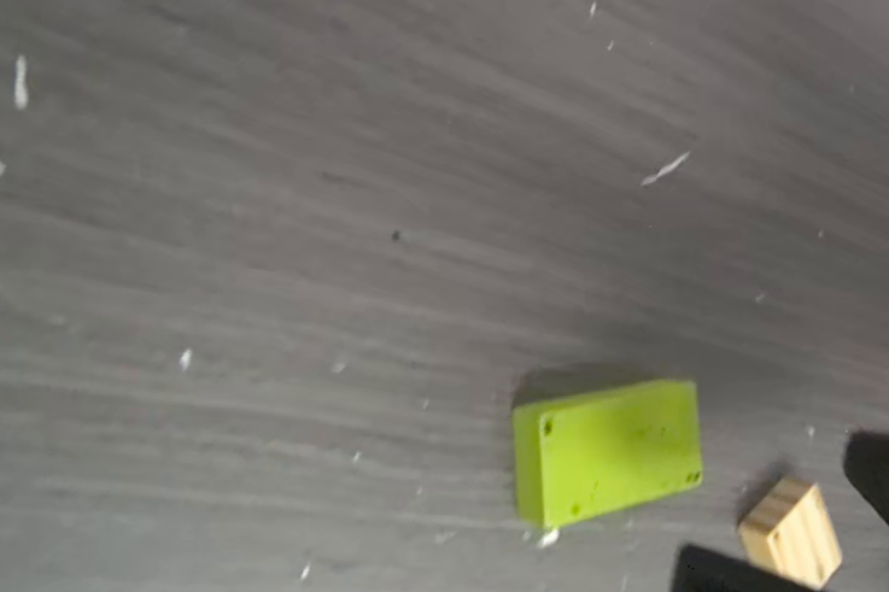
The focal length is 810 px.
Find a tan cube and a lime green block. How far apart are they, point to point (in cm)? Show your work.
Tan cube: pixel (784, 533), depth ≈ 27.3 cm
Lime green block: pixel (607, 452), depth ≈ 23.5 cm
Gap across the image ≈ 7.3 cm
Depth gap = 27.3 - 23.5 = 3.8 cm
Total distance = √(gap across the image² + depth gap²) = √(7.3² + 3.8²) = 8.2 cm
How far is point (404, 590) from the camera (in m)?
0.213
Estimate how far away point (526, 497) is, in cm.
22.8
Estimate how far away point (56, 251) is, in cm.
17.6
